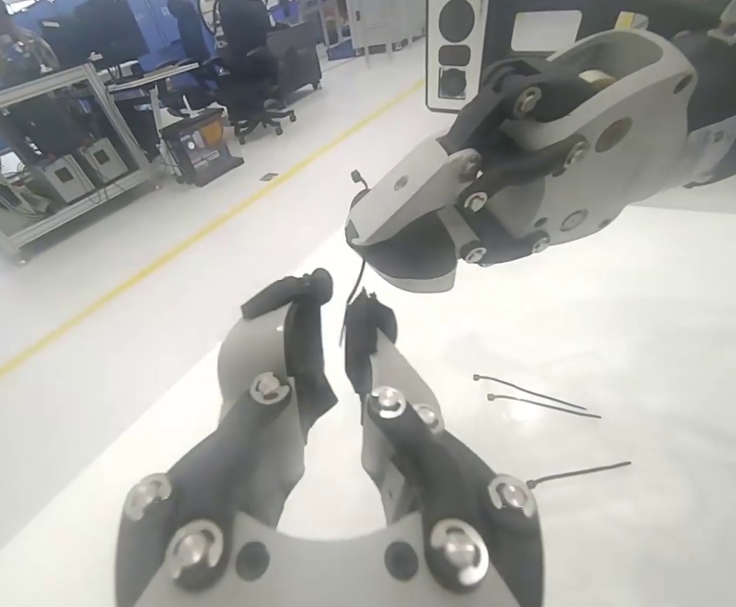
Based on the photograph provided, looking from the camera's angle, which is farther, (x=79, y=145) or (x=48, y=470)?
(x=79, y=145)

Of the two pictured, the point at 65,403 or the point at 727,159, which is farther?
the point at 65,403

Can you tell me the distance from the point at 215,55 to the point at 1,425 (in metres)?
3.67

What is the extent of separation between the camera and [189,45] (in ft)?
10.94

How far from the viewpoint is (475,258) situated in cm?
15.4

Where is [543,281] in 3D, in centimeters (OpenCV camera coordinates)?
(20.5, -2.6, 43.7)

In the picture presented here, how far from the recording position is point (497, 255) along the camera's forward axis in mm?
159

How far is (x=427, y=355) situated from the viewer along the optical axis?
381 millimetres

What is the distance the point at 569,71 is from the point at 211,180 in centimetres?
308.4

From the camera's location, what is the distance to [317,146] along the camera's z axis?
2854 millimetres

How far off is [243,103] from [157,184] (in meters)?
1.19

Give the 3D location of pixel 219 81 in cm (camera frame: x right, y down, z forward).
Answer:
(-147.1, -216.0, 330.5)

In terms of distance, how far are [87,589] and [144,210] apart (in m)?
2.88

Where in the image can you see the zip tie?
(344, 325)

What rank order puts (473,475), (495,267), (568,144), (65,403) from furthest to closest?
(65,403) > (495,267) > (568,144) > (473,475)

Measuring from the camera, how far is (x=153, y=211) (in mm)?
2490

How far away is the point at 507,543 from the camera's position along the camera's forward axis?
6.5 centimetres

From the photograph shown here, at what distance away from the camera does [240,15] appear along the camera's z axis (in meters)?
3.16
